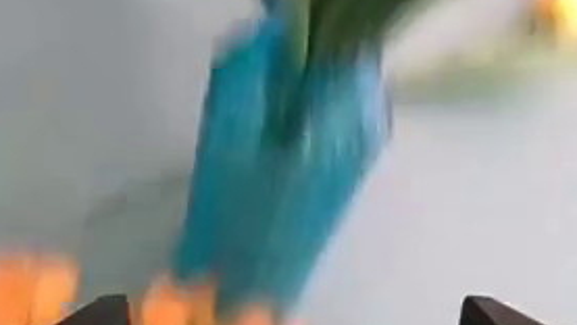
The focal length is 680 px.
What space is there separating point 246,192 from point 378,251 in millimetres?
109

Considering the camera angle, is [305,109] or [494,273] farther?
[494,273]

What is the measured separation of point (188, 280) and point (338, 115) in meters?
0.104

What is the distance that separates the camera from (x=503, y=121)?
36.8 cm

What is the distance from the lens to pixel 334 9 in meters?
0.165

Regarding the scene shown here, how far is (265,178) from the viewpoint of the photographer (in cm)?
20.7

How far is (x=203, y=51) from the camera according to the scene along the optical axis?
35.3 cm

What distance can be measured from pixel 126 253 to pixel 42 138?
7.0 cm

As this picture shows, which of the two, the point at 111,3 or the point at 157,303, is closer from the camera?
the point at 157,303

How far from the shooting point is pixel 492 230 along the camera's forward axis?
32.5 cm

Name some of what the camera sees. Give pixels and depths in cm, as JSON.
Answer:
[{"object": "vase", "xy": [286, 167], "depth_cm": 20.2}]

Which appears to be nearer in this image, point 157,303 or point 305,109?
point 305,109

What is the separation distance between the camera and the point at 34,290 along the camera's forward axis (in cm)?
20.6

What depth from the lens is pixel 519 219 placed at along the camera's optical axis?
332 mm

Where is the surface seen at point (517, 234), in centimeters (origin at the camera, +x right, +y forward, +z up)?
(10.8, 32.7, -3.5)

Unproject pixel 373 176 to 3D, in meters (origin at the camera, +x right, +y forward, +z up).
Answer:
(0.040, 0.329, -0.007)

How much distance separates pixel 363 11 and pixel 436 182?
18.4 cm

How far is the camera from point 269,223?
222mm
